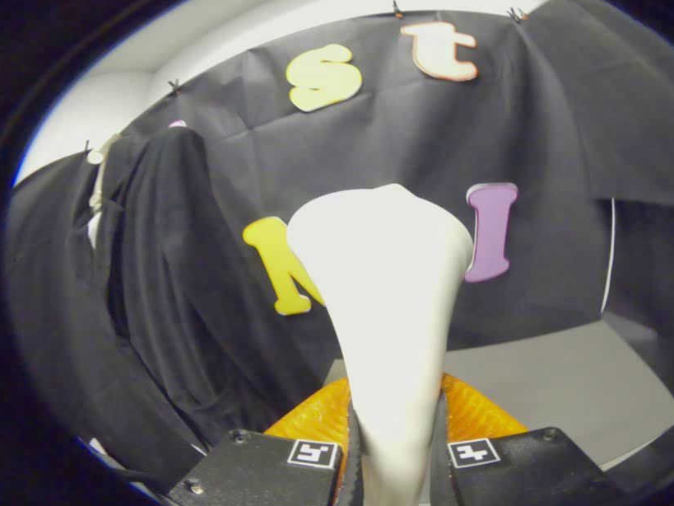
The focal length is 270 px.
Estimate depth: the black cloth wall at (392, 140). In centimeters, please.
Approximately 56.6 cm.

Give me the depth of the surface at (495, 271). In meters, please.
Approximately 0.638 m.

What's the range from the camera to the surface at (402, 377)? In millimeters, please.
Approximately 95 mm.

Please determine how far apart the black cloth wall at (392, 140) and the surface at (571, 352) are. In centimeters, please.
Approximately 62.5 cm.

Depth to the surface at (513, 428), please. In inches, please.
Approximately 2.3 in.

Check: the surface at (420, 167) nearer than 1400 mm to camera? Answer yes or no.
Yes.

